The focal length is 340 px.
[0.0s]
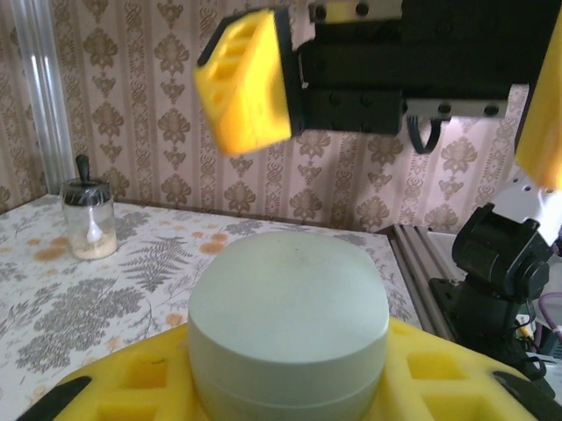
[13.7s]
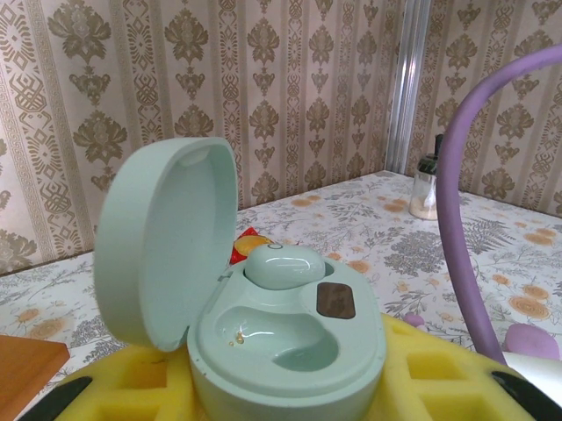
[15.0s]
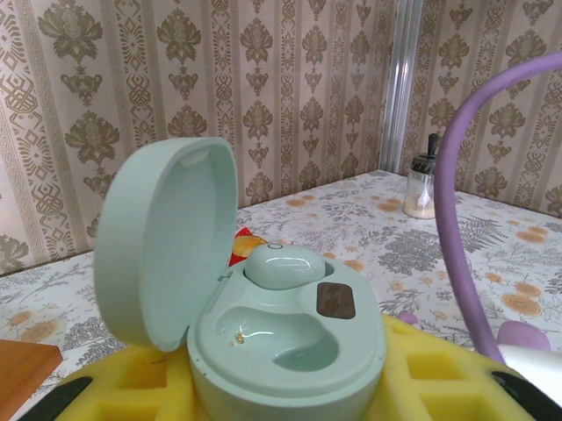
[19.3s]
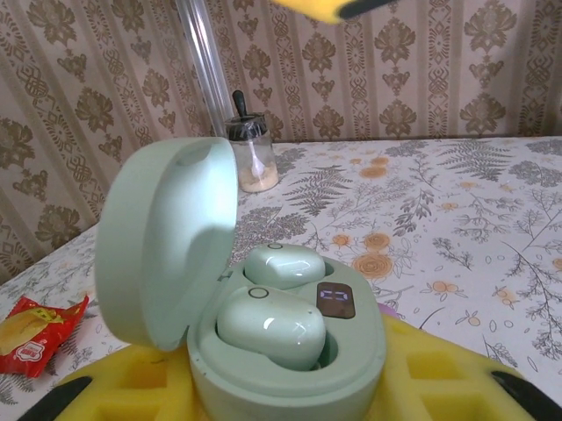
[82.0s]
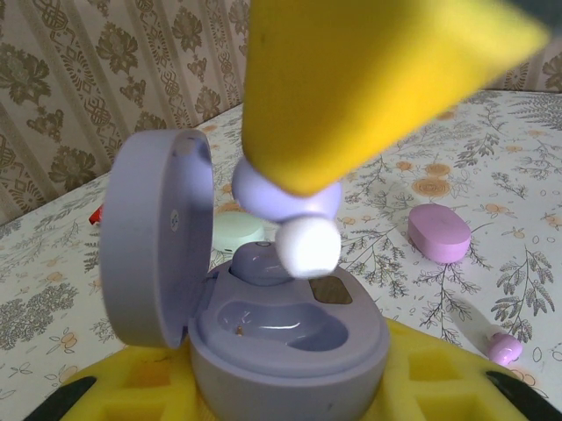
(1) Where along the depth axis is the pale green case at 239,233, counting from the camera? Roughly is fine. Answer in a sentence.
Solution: The pale green case at 239,233 has a depth from the camera of 0.32 metres.
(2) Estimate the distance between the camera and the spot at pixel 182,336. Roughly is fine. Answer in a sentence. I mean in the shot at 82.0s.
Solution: The image puts the spot at pixel 182,336 at a depth of 0.06 metres.
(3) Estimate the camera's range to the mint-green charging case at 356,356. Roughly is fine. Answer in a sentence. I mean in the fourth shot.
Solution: From the look of it, the mint-green charging case at 356,356 is 0.06 metres from the camera.
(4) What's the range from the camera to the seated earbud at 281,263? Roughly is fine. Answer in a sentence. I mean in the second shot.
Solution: The seated earbud at 281,263 lies at roughly 0.09 metres from the camera.
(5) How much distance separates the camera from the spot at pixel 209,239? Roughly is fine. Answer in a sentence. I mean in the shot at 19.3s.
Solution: The image puts the spot at pixel 209,239 at a depth of 0.09 metres.
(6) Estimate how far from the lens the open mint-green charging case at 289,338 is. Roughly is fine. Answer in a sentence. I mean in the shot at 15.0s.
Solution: The distance between the lens and the open mint-green charging case at 289,338 is 0.07 metres.
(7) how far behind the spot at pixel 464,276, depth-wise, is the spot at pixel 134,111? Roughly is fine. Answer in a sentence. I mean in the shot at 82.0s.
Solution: Along the optical axis, the spot at pixel 134,111 is offset behind the spot at pixel 464,276 by 0.30 metres.
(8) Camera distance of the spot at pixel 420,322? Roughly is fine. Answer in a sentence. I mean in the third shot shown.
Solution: From the lens, the spot at pixel 420,322 is about 0.37 metres away.
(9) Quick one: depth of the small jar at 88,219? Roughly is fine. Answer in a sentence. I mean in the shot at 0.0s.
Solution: The scene depth at the small jar at 88,219 is 0.48 metres.
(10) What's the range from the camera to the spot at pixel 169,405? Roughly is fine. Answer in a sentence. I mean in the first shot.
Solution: The spot at pixel 169,405 lies at roughly 0.05 metres from the camera.
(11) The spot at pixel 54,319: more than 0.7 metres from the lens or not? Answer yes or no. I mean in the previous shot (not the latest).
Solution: No.
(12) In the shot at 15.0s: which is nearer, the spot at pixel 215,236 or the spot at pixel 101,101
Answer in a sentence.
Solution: Of the spot at pixel 101,101 and the spot at pixel 215,236, the one nearer the lens is the spot at pixel 215,236.
